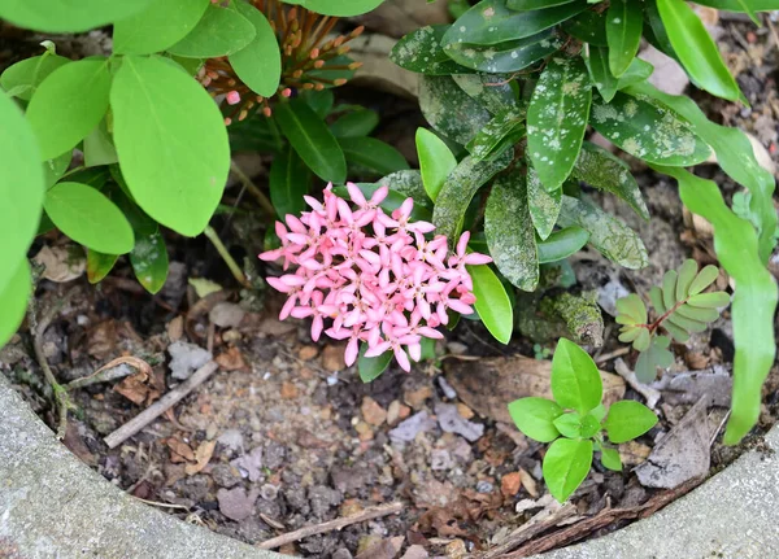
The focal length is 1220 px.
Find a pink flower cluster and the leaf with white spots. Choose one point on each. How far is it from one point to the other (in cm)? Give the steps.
Pink flower cluster: at (371, 274), depth ≈ 44.3 cm
Leaf with white spots: at (558, 119), depth ≈ 45.8 cm
Gap in the image plane ≈ 9.1 cm
Depth gap = 45.8 - 44.3 = 1.5 cm
Total distance = sqrt(gap in the image plane^2 + depth gap^2) = sqrt(9.1^2 + 1.5^2) = 9.2 cm
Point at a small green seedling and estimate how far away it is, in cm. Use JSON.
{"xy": [578, 420], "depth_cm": 48.8}
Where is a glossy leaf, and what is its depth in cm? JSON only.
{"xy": [168, 144], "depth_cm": 36.6}
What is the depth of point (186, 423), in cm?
54.4
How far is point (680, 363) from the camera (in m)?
0.551
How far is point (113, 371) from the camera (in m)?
0.526
